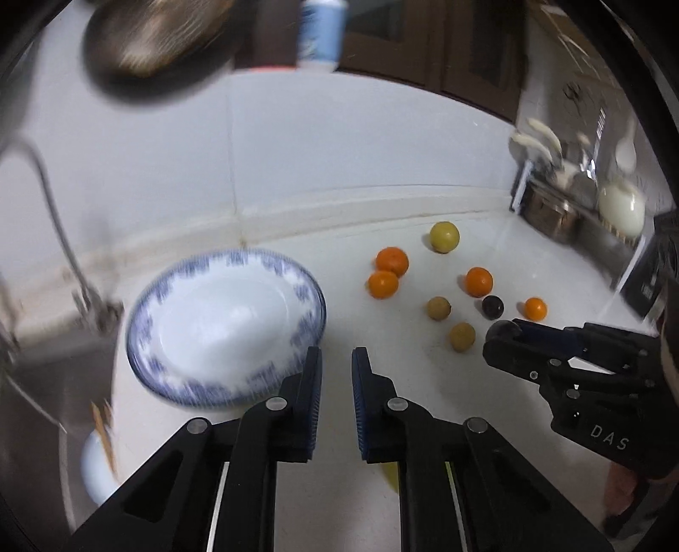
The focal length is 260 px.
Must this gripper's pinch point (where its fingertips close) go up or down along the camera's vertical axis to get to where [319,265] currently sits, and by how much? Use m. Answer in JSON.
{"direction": "up", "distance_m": 0.064}

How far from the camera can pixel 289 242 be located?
37.6 centimetres

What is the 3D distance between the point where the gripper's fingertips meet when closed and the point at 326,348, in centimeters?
11.2

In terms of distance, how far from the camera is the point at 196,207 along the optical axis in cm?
30.9

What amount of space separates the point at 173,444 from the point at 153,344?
205 millimetres

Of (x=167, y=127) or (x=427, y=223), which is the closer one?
(x=167, y=127)

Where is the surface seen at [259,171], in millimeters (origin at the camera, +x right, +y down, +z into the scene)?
(-104, -158, 320)

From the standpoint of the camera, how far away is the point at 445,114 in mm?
367

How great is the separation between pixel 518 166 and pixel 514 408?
0.67m

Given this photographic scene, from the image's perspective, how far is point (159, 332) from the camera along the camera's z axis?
8.83 inches

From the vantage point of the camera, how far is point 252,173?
1.042 ft

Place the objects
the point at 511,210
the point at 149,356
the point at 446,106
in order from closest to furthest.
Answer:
the point at 149,356
the point at 446,106
the point at 511,210

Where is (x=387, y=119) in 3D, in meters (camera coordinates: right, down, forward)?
(0.079, -0.263, 0.340)

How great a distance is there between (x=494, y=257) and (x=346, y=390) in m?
0.36

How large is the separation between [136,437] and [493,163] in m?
0.78

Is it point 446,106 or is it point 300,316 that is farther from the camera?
point 446,106

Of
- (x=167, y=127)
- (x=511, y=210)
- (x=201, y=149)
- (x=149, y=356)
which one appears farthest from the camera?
(x=511, y=210)

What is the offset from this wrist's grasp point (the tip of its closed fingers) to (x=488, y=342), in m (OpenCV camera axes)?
(0.095, -0.001, 0.011)

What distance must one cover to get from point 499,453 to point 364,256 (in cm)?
32.3

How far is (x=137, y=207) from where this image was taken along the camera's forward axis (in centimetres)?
26.3

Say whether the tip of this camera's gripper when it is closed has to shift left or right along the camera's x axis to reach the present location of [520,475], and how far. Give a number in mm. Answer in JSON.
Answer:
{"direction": "right", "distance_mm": 48}

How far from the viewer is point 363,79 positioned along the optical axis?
283 millimetres

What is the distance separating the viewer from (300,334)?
0.24 meters

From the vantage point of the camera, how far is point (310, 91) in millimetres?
271

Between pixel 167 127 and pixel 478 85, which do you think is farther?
pixel 478 85

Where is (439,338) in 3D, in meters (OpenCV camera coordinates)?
(0.109, 0.053, 0.257)

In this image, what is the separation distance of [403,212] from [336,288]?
24.2cm
